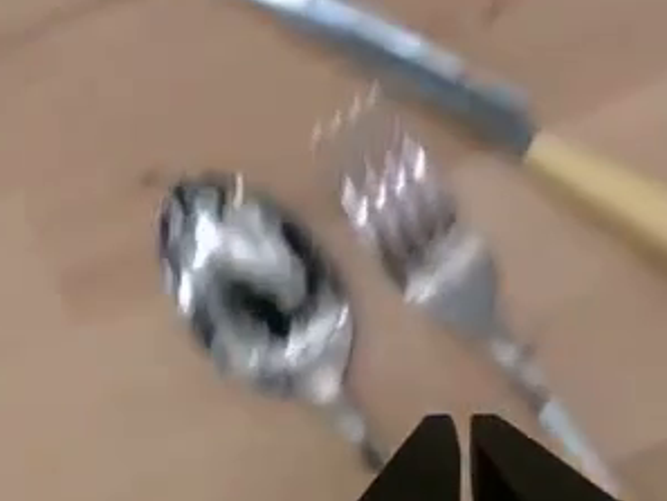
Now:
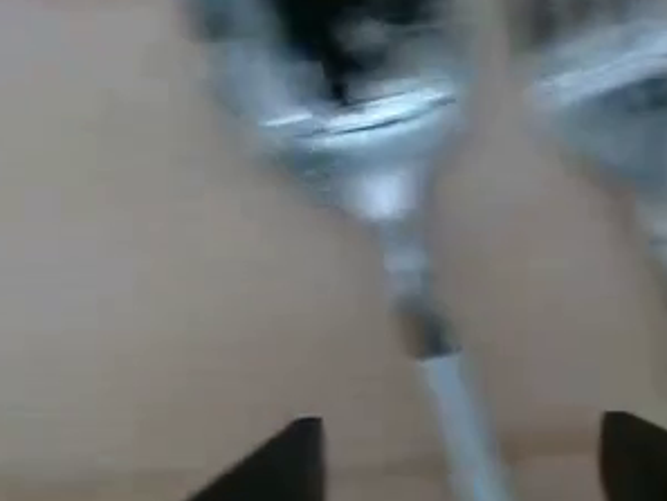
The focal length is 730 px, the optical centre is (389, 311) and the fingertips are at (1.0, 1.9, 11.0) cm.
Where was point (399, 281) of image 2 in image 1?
[350, 434]
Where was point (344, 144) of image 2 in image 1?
[292, 368]
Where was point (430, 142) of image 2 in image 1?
[342, 351]
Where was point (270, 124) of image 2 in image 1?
[245, 370]
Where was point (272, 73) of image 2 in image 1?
[239, 341]
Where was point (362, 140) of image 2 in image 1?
[302, 362]
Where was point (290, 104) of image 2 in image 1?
[254, 356]
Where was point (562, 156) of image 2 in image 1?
[429, 331]
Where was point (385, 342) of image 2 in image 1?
[349, 475]
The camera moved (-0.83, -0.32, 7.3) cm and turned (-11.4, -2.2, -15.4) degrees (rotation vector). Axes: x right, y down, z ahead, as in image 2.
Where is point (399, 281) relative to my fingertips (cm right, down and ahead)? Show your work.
Same point in image 1: (350, 434)
Lens distortion: small
Corrected for the turn = (350, 434) rotated by (11.4, 2.2, 15.4) degrees = (367, 278)
Disparity in x = 367 - 399 = -32 px
Pixels from centre = 367 - 389 = -22 px
Depth = (focal length * move right - pixels from centre * move ahead) / disparity = (730 * (-0.83) - (-22) * 7.3) / (-32) = (-605.9 - (-160.6)) / (-32) = -445.3 / (-32) = 13.9 cm
Right of the camera = (x - centre x) * depth / focal length = (399 - 389) * 13.9 / 730 = 0.2 cm
Down from the camera = (y - centre y) * depth / focal length = (281 - 311) * 13.9 / 730 = -0.6 cm
Offset = (right, down, depth) - fingertips = (0.2, -0.6, 13.9) - (1.0, 1.9, 11.0) = (-0.8, -2.5, 2.9) cm
Would closing now pinch that exact spot? no
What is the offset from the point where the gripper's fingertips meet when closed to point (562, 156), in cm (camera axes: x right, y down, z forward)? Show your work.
Same point in image 1: (429, 331)
Lens distortion: small
Corrected for the turn = (429, 331) rotated by (11.4, 2.2, 15.4) degrees = (470, 200)
Disparity in x = 470 - 562 = -92 px
Pixels from centre = 470 - 389 = 81 px
Depth = (focal length * move right - pixels from centre * move ahead) / disparity = (730 * (-0.83) - 81 * 7.3) / (-92) = (-605.9 - 591.3) / (-92) = -1197.2 / (-92) = 13.0 cm
Right of the camera = (x - centre x) * depth / focal length = (562 - 389) * 13.0 / 730 = 3.1 cm
Down from the camera = (y - centre y) * depth / focal length = (156 - 311) * 13.0 / 730 = -2.8 cm
Offset = (right, down, depth) - fingertips = (3.1, -2.8, 13.0) - (1.0, 1.9, 11.0) = (2.1, -4.7, 2.0) cm
Would closing now pinch that exact spot? no
